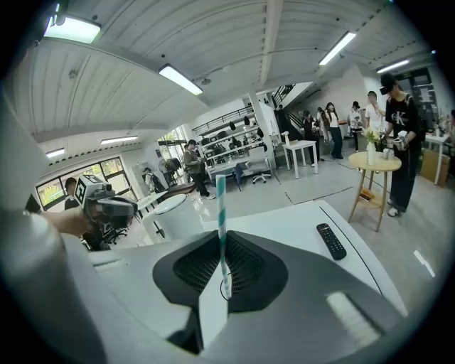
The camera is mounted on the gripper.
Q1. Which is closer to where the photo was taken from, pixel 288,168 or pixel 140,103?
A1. Pixel 140,103

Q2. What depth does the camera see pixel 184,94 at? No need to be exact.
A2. 2.3 meters

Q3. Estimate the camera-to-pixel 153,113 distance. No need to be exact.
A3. 2.5 meters

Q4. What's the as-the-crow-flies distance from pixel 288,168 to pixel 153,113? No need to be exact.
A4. 4.3 meters

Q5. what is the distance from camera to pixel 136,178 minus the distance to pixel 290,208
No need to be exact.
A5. 3.2 meters

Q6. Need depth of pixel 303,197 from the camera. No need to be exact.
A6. 1.6 meters

